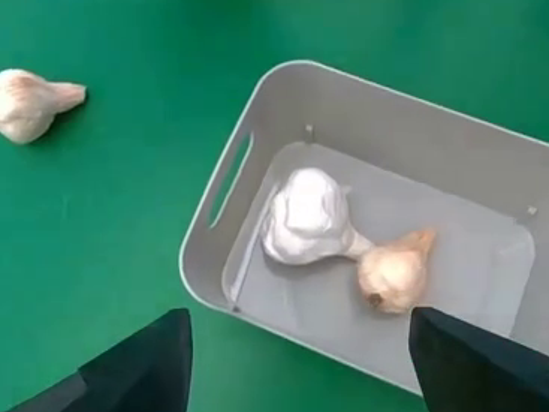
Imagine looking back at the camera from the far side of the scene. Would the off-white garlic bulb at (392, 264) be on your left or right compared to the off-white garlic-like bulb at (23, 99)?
Left.
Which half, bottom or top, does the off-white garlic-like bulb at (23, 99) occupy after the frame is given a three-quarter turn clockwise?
Bottom.
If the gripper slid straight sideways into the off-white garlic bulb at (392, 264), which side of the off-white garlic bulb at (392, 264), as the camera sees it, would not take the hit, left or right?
Right.
